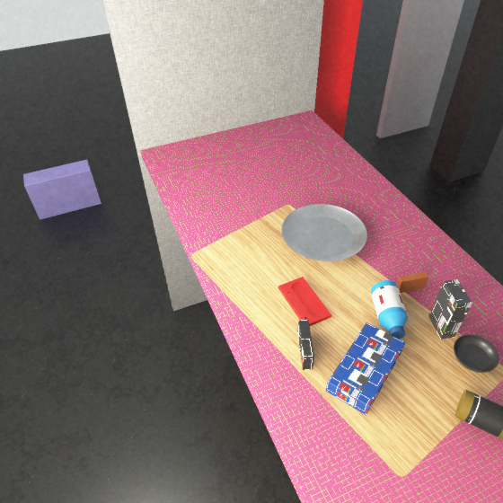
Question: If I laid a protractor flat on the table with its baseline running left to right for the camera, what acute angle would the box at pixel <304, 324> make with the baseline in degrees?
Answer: Approximately 87 deg

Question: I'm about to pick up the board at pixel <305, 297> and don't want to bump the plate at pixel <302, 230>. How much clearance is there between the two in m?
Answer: Approximately 0.049 m

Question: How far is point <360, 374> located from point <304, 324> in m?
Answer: Approximately 0.148 m

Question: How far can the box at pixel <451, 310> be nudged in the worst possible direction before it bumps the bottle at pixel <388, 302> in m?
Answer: Approximately 0.060 m

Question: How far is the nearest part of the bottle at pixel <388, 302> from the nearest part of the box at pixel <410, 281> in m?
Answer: Approximately 0.014 m

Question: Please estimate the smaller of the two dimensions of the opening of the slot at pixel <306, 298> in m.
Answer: Approximately 0.033 m

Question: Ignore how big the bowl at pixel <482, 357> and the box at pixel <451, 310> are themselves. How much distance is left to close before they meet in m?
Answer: Approximately 0.012 m

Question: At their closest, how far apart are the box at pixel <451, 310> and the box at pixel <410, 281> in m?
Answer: Approximately 0.076 m

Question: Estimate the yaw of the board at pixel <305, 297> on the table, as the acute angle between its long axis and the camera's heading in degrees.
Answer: Approximately 24 deg

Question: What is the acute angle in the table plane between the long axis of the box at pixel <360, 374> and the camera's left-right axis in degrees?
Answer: Approximately 54 deg

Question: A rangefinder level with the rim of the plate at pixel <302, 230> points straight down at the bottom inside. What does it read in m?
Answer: Approximately 0.019 m

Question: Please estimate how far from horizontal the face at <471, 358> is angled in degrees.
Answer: Approximately 0 deg

